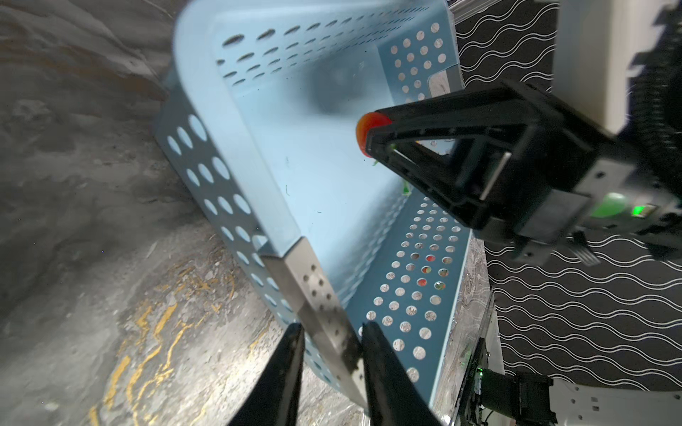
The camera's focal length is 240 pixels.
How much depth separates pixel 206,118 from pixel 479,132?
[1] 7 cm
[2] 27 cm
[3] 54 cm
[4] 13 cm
[1]
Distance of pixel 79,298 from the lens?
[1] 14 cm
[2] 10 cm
[2]
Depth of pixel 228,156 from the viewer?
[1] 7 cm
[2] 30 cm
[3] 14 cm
[1]
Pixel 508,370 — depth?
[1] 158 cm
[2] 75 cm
[2]
